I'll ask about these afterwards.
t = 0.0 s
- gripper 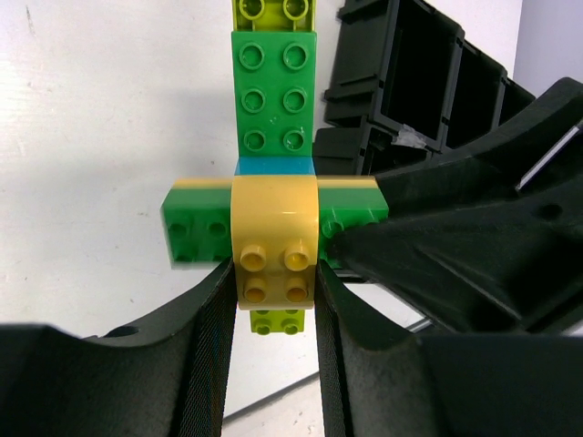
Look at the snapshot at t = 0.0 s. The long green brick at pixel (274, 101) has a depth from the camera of 13.9 cm.
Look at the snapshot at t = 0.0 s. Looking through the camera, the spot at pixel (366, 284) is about 50.3 cm away.
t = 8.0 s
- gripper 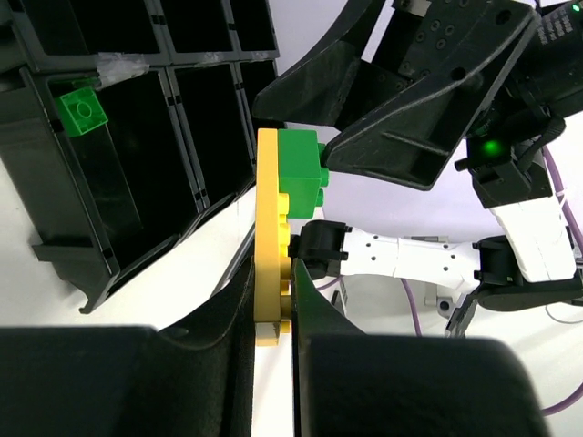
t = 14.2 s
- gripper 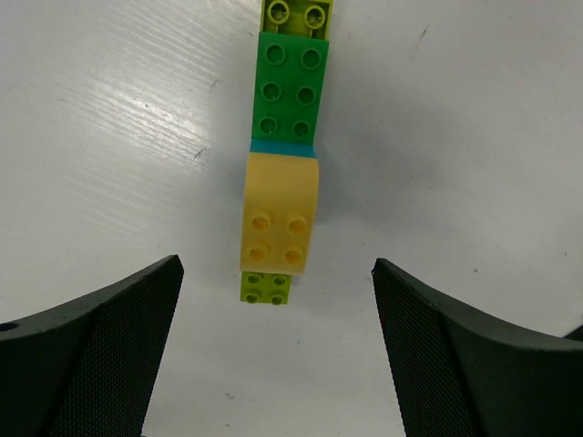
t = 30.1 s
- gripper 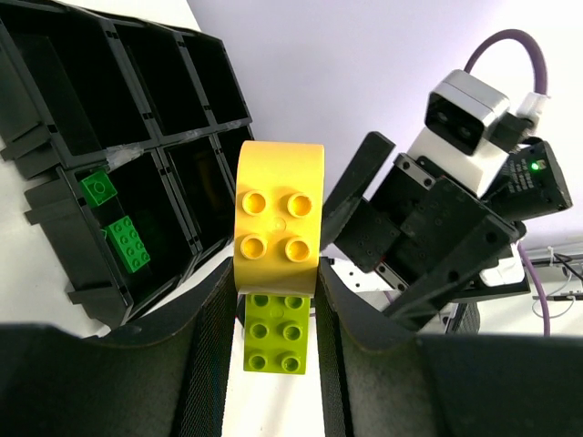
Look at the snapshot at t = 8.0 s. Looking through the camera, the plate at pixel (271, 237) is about 13.8 cm away.
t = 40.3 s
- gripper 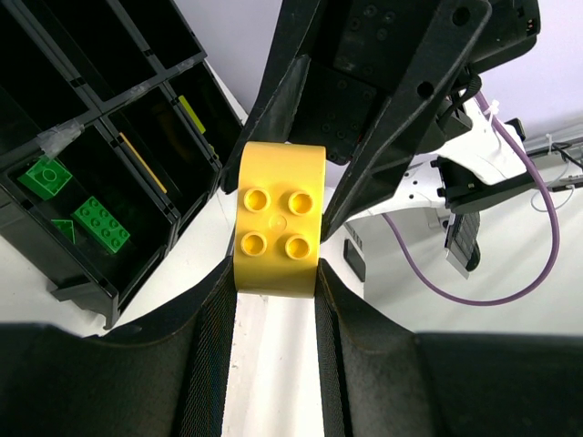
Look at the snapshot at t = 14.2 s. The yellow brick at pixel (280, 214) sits 15.5 cm from the camera.
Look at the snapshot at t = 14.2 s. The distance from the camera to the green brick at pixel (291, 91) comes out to 16.4 cm.
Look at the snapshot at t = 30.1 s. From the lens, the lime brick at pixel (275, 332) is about 14.8 cm away.
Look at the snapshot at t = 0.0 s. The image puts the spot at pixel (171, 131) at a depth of 30.6 cm.
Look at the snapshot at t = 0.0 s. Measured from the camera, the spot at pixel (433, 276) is 14.7 cm away.
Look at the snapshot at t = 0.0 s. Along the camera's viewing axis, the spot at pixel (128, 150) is 28.8 cm out.
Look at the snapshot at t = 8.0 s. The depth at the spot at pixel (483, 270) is 49.3 cm.
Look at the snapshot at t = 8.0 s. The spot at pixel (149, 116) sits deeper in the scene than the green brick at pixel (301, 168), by 16.0 cm.
